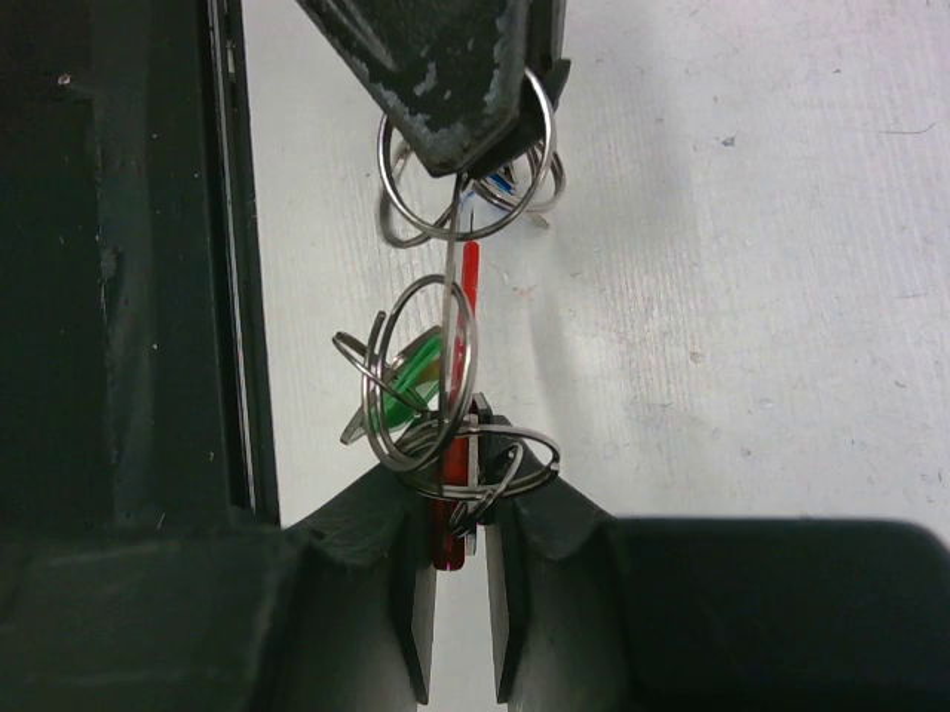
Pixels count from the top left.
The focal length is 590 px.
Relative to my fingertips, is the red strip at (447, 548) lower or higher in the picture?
lower
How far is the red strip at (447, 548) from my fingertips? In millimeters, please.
42
